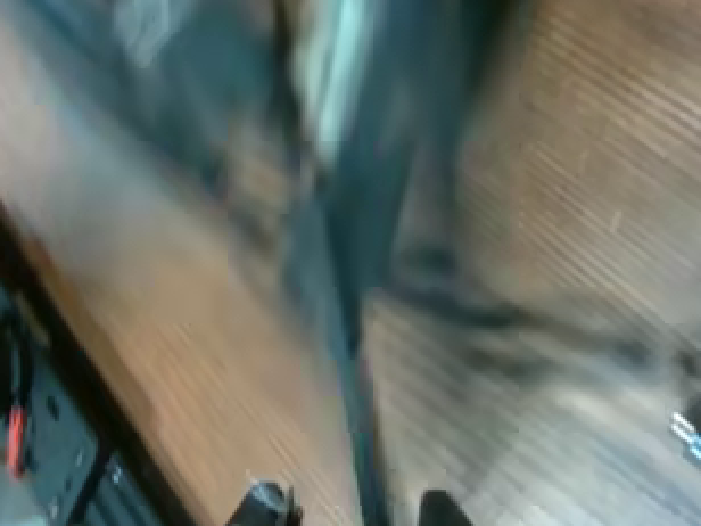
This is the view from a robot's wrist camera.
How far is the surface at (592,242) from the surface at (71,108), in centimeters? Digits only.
33.1
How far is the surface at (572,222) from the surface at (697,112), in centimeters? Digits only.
4.9
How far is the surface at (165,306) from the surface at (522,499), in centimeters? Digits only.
21.0
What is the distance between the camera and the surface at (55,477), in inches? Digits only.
15.5
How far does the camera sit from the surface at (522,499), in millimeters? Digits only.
247
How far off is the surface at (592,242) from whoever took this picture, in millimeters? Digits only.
232
